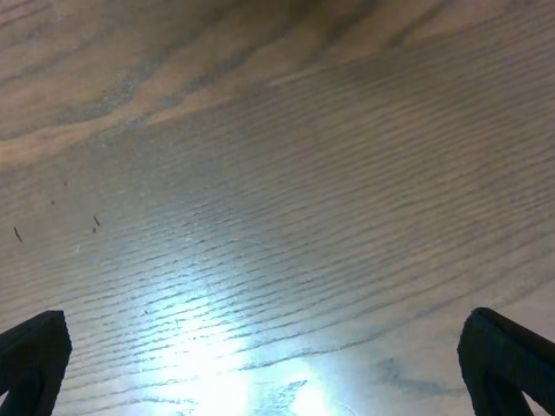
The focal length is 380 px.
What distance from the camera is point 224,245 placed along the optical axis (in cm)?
22.4

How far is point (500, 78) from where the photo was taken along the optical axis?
0.214m

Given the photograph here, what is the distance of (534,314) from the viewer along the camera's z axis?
240mm

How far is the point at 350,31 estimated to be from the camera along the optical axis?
0.206 meters

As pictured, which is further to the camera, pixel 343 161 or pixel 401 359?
pixel 401 359

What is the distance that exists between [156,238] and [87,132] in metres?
0.074

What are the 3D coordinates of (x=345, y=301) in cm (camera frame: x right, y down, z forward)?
(4.1, 5.7, 23.3)

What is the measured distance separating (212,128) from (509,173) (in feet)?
0.561

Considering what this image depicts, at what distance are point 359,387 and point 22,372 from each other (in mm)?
224

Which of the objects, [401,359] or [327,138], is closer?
[327,138]

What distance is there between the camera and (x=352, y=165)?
21.9cm

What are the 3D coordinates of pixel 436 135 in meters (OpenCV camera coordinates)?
(0.088, -0.041, 0.218)

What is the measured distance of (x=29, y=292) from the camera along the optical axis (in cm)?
22.4

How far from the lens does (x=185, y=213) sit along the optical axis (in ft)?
0.720

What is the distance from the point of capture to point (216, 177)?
8.53 inches

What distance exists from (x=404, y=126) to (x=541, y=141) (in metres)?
0.077

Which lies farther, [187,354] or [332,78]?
[187,354]

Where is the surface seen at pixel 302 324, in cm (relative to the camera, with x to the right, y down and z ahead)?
(1.5, 7.2, 23.5)

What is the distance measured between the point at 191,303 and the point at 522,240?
20.0 cm

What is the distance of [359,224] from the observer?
22.5cm

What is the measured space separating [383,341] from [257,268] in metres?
0.091
